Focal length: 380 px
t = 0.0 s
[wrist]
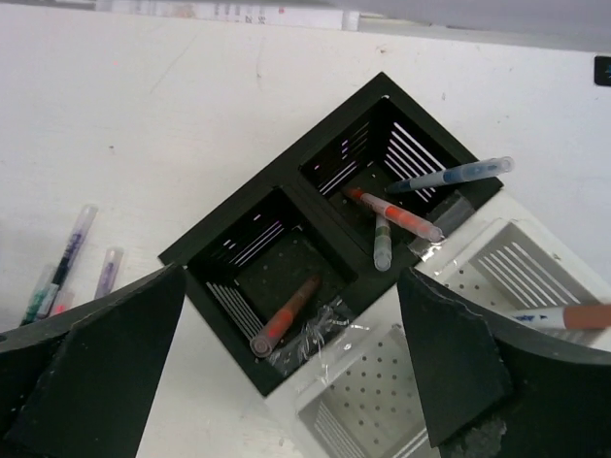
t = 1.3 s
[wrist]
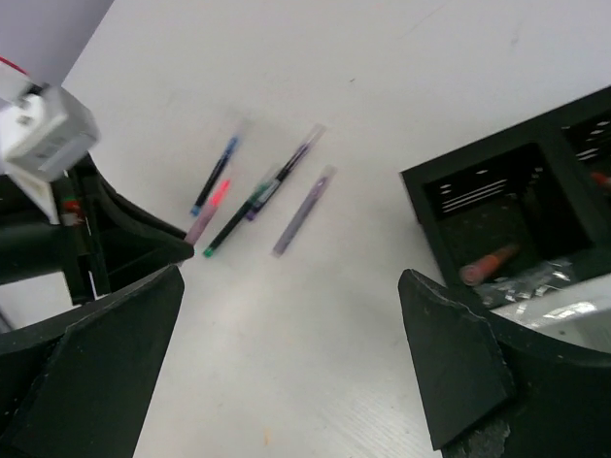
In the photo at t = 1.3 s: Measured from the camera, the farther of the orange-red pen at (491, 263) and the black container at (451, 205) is the black container.
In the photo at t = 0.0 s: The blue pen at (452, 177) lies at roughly 228 millimetres from the camera.
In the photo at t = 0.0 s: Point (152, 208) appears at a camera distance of 383 millimetres.
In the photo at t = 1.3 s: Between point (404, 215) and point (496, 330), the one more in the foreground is point (496, 330).
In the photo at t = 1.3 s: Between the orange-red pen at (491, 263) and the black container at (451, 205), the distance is 81 millimetres.
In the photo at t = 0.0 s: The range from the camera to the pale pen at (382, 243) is 210 millimetres.
